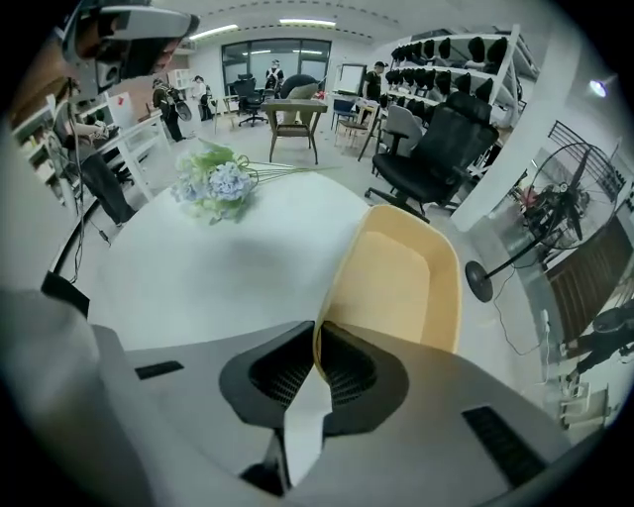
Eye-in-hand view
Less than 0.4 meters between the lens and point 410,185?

no

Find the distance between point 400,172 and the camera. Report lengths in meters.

Point 400,172 sits about 0.864 meters away.

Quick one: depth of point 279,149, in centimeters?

Roughly 193.3 centimeters from the viewpoint.

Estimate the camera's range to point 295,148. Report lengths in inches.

Approximately 78.2 inches.

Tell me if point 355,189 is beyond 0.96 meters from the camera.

yes

